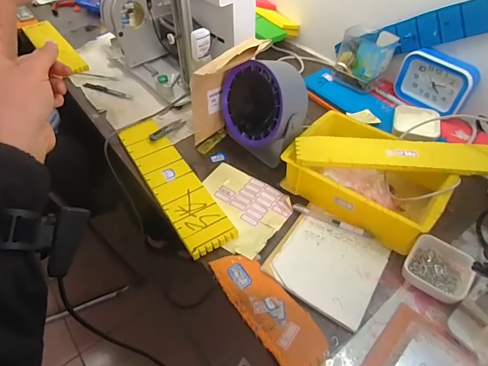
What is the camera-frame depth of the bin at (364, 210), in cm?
57.2
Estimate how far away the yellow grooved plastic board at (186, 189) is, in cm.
62.5
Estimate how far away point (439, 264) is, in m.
0.475
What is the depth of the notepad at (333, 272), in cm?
50.8
